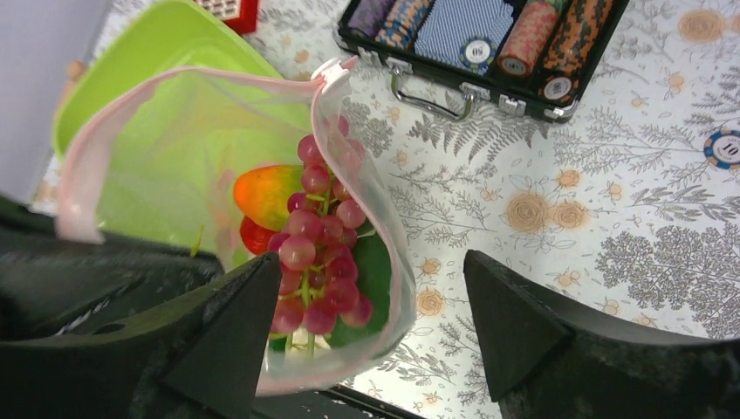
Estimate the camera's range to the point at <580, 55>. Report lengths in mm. 381 millimeters
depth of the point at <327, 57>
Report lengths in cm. 50.9 centimeters
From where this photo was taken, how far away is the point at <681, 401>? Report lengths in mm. 49 millimeters
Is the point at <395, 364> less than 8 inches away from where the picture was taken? No
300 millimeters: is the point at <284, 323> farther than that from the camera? No
